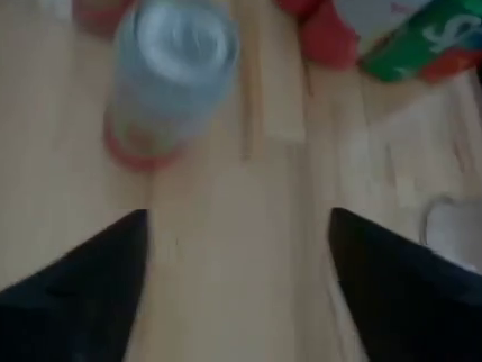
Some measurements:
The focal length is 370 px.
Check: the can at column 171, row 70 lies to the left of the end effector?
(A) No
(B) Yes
B
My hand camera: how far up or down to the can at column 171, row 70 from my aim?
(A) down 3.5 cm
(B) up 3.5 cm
B
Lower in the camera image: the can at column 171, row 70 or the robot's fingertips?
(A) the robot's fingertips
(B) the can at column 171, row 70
A
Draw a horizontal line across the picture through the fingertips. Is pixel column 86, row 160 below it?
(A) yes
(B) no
B
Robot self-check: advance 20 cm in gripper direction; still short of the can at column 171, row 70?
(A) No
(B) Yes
A
